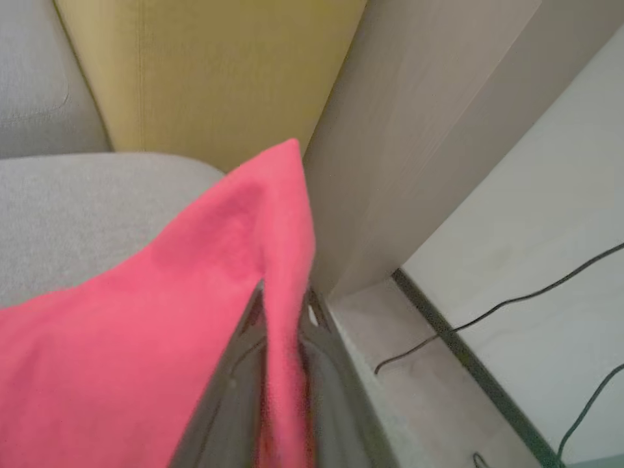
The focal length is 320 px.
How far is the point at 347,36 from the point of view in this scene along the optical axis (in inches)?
17.48

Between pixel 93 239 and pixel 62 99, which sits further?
pixel 62 99

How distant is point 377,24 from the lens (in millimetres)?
458

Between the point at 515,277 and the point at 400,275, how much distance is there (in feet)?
0.903

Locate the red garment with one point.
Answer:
[125,338]

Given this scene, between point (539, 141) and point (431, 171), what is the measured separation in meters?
0.241

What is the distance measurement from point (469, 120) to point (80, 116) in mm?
496

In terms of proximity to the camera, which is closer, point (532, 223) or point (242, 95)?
point (242, 95)

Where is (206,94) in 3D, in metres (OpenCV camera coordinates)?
(-0.127, -0.167, 0.385)

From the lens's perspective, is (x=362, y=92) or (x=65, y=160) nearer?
(x=65, y=160)

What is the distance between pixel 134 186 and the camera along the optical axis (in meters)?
0.287

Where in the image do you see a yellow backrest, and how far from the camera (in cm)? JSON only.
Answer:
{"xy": [203, 71], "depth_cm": 36.6}

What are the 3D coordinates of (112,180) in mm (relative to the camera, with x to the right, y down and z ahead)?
(-184, -50, 282)

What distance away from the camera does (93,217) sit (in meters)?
0.241

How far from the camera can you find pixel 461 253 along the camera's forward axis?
74.1cm

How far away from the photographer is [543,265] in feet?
2.025

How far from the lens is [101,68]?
38.6cm

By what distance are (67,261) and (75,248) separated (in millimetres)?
13

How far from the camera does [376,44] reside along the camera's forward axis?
0.468m
